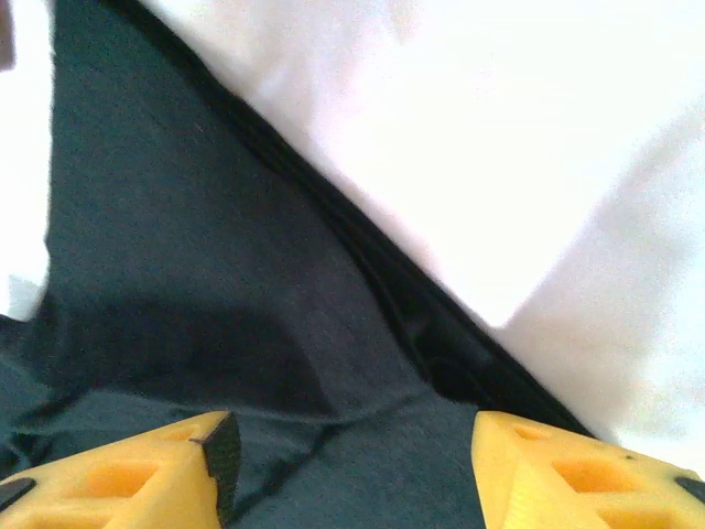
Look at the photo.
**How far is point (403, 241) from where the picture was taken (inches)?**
4 inches

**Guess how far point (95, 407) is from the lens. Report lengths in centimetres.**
16 centimetres

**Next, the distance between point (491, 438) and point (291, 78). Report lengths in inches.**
3 inches

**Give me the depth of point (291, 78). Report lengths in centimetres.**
9 centimetres

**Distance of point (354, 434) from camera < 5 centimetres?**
No

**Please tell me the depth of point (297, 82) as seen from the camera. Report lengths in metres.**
0.09 metres

